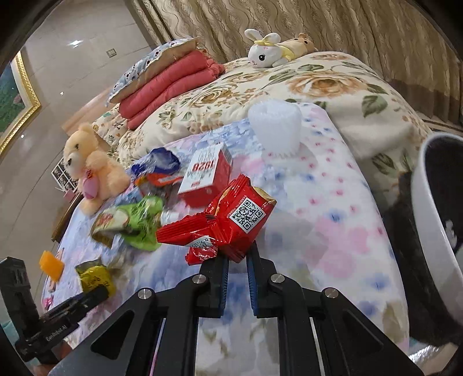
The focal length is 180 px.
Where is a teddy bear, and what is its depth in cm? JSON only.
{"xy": [102, 178], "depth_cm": 33.5}
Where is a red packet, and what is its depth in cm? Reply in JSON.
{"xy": [232, 221], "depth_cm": 10.0}
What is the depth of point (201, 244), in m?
0.100
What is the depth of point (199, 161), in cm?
22.1
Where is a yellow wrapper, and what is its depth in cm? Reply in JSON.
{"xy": [94, 274], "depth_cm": 13.9}
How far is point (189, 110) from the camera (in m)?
0.491
